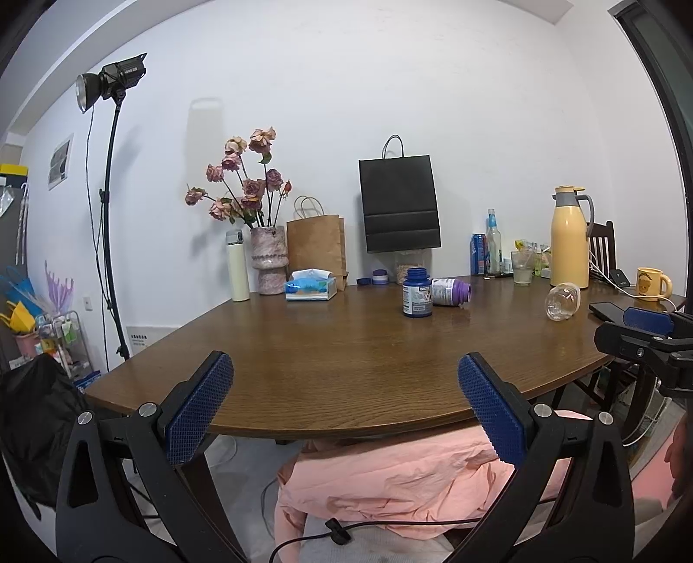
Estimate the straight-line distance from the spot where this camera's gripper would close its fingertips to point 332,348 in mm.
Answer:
294

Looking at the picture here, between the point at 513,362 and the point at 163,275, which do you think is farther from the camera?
the point at 163,275

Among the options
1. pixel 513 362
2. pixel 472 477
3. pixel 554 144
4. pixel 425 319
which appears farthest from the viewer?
pixel 554 144

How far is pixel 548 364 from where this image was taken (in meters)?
0.258

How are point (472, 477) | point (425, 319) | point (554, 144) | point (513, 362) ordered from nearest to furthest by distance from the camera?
point (472, 477) < point (513, 362) < point (425, 319) < point (554, 144)

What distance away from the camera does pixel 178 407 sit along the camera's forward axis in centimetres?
6.4

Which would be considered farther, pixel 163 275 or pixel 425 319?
pixel 163 275

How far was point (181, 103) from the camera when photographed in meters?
0.884

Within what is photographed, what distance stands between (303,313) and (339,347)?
0.781ft

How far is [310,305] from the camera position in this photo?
27.77 inches

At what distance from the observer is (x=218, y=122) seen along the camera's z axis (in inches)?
35.70

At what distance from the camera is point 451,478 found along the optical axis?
0.195 m

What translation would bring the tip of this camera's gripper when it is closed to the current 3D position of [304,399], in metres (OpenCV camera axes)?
(-0.044, 0.102, 0.141)

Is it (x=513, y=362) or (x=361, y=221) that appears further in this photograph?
(x=361, y=221)

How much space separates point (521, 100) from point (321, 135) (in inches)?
39.35

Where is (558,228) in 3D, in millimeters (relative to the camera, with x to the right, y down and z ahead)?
(634, -141, 590)

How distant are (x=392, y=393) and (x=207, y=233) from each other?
97.9cm

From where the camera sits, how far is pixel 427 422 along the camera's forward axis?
0.220 meters

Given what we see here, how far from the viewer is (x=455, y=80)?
868 millimetres

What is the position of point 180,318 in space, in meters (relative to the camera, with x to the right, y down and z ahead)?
(-0.734, 0.190, 1.029)

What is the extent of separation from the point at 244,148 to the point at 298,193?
0.891 feet

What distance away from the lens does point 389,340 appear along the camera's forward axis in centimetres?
42.7

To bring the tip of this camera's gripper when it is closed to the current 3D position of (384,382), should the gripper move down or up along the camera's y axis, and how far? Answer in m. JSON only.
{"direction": "down", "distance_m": 0.092}

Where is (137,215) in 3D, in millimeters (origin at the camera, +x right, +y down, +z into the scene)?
(-975, -282, 957)

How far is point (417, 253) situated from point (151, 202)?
1.164 m

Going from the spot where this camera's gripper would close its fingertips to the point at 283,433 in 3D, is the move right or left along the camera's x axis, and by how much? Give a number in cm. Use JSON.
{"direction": "left", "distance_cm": 5.8}

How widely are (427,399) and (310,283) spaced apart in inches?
21.88
